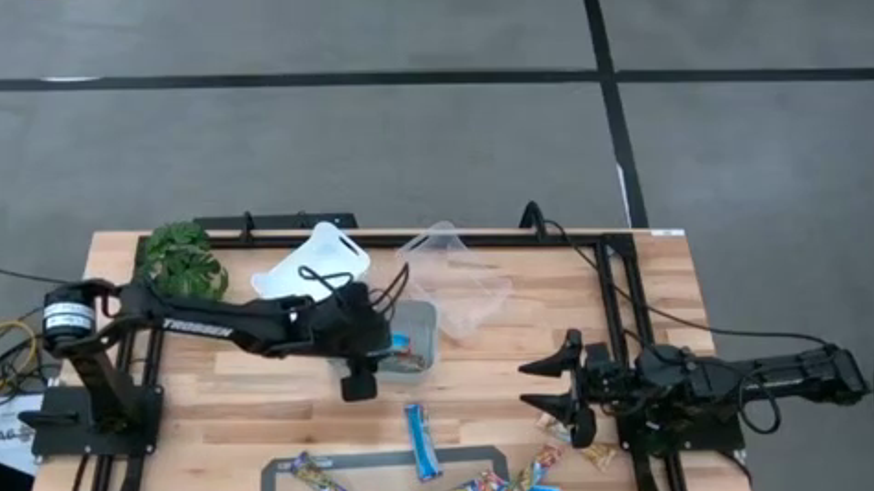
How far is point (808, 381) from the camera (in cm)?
84.7
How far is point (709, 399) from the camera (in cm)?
84.2
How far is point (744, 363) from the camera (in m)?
0.855
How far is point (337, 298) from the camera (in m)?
0.797
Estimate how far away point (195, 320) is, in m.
0.727
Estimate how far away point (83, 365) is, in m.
0.771
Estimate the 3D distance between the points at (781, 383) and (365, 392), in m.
0.606
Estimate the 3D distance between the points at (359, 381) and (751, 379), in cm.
57.1
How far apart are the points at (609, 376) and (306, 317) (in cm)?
42.8
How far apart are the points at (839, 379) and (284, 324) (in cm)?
79.3
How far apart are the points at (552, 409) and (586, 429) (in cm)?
7.3
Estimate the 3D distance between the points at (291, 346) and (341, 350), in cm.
10.1
